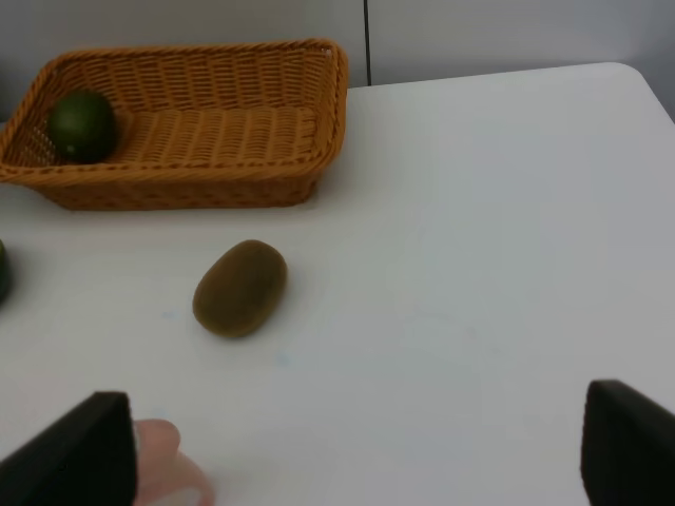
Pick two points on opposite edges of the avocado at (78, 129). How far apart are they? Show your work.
True span ~ 6.1 cm
Opposite edges: (52, 142), (113, 113)
Span in pixels = sqrt((113 - 52)**2 + (142 - 113)**2) = 68 px
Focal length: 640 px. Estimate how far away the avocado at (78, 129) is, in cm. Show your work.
Depth = focal length * true span / span in pixels = 640 * 6.1 / 68 = 57.4 cm
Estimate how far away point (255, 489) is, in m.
0.389
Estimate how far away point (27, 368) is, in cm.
46.3
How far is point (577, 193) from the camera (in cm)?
53.9
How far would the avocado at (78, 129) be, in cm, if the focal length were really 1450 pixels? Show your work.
Depth = focal length * true span / span in pixels = 1450 * 6.1 / 68 = 130.1 cm
